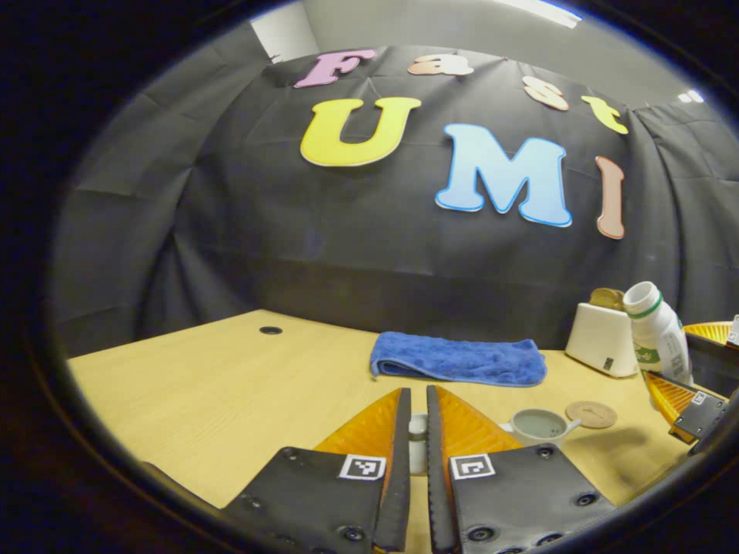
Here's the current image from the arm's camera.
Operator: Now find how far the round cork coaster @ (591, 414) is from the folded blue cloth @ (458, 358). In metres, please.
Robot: Looks like 0.281 m.
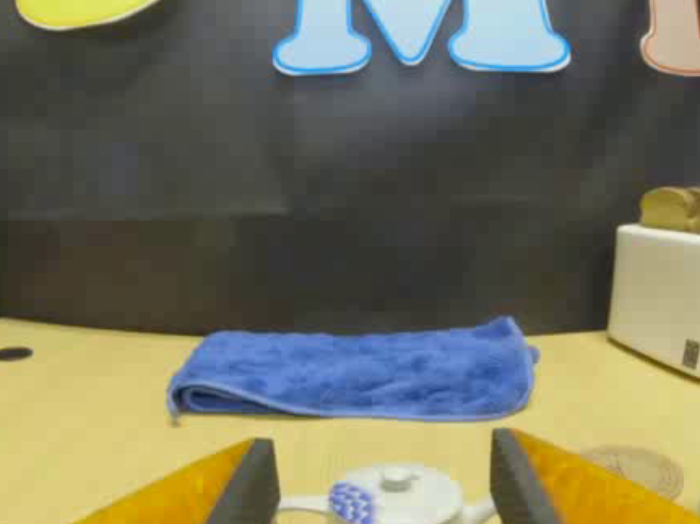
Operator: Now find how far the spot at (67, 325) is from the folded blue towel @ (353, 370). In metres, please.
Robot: Looks like 0.487 m.
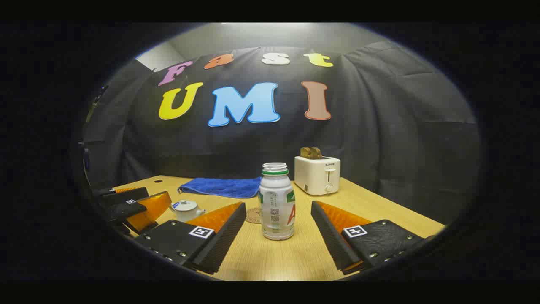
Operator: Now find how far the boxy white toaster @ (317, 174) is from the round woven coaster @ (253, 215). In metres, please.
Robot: Looks like 0.245 m.
